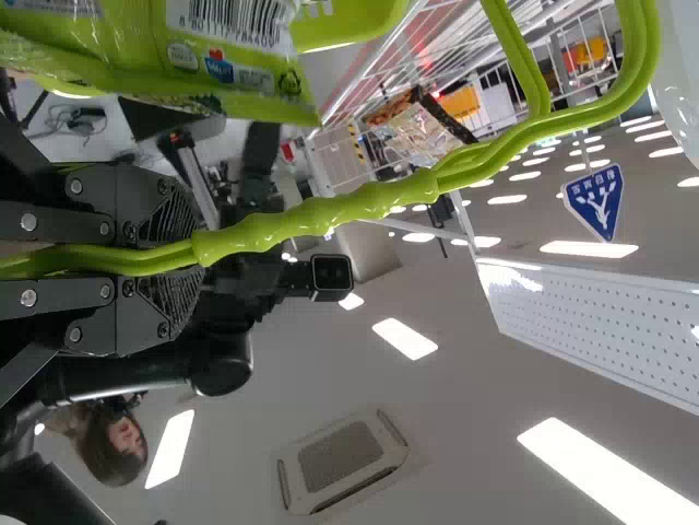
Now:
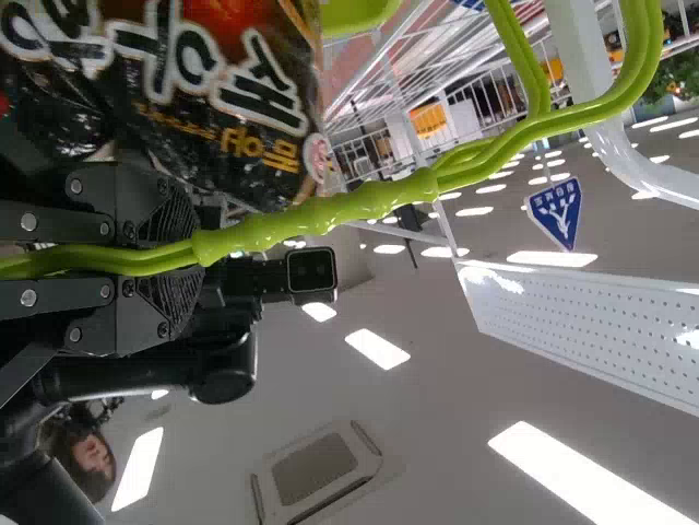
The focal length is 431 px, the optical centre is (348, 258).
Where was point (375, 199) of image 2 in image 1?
moved
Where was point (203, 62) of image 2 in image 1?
moved
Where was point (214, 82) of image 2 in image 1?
moved
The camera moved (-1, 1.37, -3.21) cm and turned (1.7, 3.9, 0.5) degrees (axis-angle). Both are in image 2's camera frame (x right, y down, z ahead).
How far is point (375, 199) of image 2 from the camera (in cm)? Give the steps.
Same point in image 1: it moved, so can't triangulate
Depth ≈ 14.3 cm
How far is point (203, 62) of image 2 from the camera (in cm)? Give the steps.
Same point in image 1: it moved, so can't triangulate
Depth ≈ 18.8 cm
